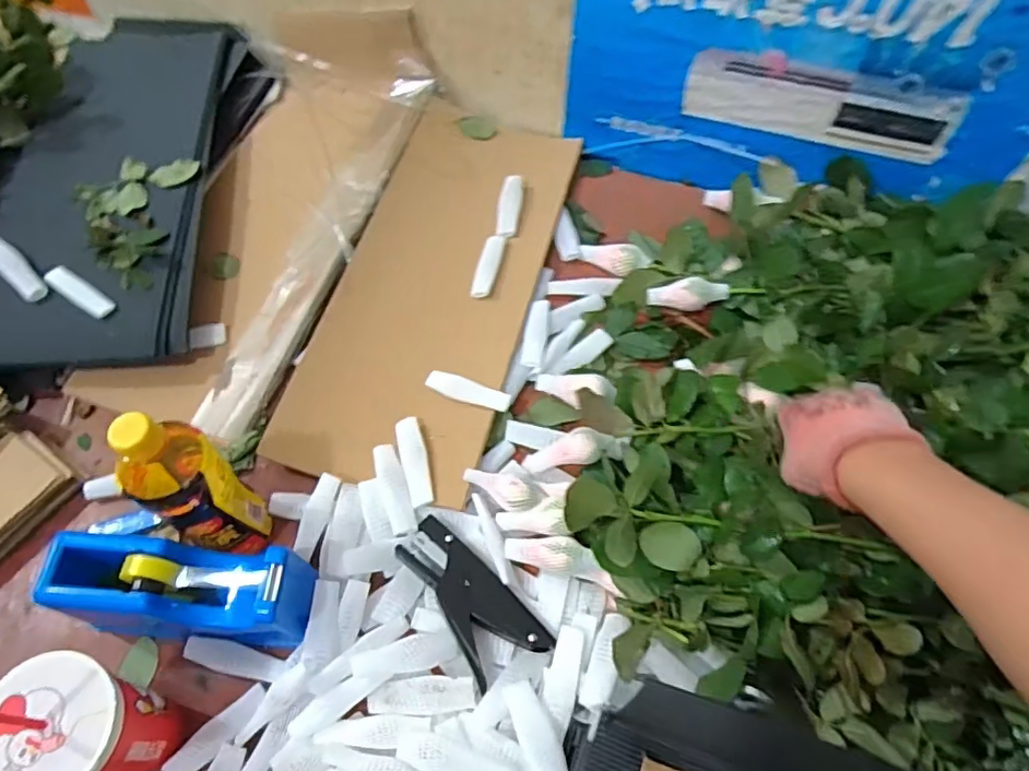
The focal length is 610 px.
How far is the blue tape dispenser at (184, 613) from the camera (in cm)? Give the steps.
Opposite edges: (38, 575), (313, 601)
Actual span ≈ 22.4 cm
Span in pixels = √((313 - 38)² + (601 - 575)²) = 276 px
Distance = focal length × actual span / span in pixels = 610 × 22.4 / 276 = 49.5 cm
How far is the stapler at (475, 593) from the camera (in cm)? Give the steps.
Opposite edges: (432, 515), (515, 646)
Actual span ≈ 13.2 cm
Span in pixels = √((515 - 432)² + (646 - 515)²) = 155 px
Distance = focal length × actual span / span in pixels = 610 × 13.2 / 155 = 51.9 cm
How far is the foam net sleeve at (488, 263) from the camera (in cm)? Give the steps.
Opposite edges: (498, 235), (477, 299)
Actual span ≈ 7.6 cm
Span in pixels = √((498 - 477)² + (299 - 235)²) = 67 px
Distance = focal length × actual span / span in pixels = 610 × 7.6 / 67 = 69.2 cm
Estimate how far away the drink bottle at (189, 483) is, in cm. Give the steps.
Opposite edges: (110, 423), (269, 543)
Actual span ≈ 15.9 cm
Span in pixels = √((269 - 110)² + (543 - 423)²) = 199 px
Distance = focal length × actual span / span in pixels = 610 × 15.9 / 199 = 48.7 cm
